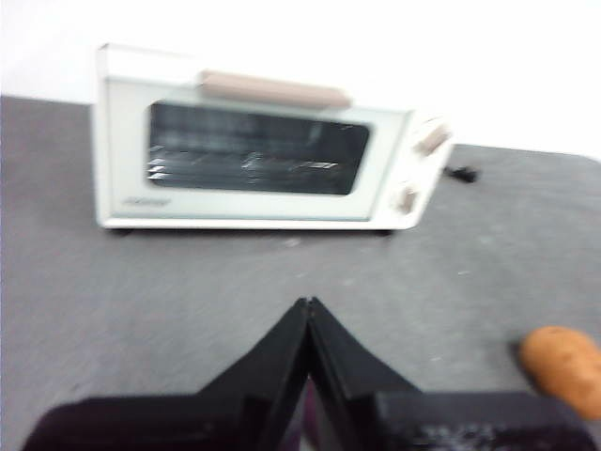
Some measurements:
Prompt: Where along the depth axis is the spot at pixel (344, 90), counting from the camera? Give it in mm. Reply in plain English.
Response: The distance between the lens and the spot at pixel (344, 90) is 397 mm.

Prompt: Where along the depth axis is the oven @ (262, 151), counting from the camera? Give it in mm. Reply in plain English.
Response: The distance between the lens and the oven @ (262, 151) is 430 mm.

Prompt: Where along the depth axis is the spot at pixel (184, 321), counting from the camera? Give it in mm. Reply in plain English.
Response: The distance between the lens and the spot at pixel (184, 321) is 381 mm.

Prompt: Where along the depth axis is the spot at pixel (208, 23), counting from the camera? Give it in mm. Reply in plain English.
Response: The distance between the lens and the spot at pixel (208, 23) is 675 mm.

Prompt: Where along the depth axis is the spot at pixel (286, 227), counting from the camera? Give it in mm. Reply in plain English.
Response: The distance between the lens and the spot at pixel (286, 227) is 489 mm.

Prompt: Where along the depth axis is the spot at pixel (363, 315), counting from the camera? Give it in mm. Reply in plain English.
Response: The distance between the lens and the spot at pixel (363, 315) is 436 mm.

Prompt: How far is the spot at pixel (192, 173) from me, looking through this camera? Give it in mm. Reply in plain English.
Response: Measured from the camera, the spot at pixel (192, 173) is 419 mm away.

Prompt: Tell me the distance between the spot at pixel (88, 314) and the oven @ (262, 151). Give it in mm. Reply in plain English.
Response: A string stretched from the spot at pixel (88, 314) to the oven @ (262, 151) would measure 216 mm.

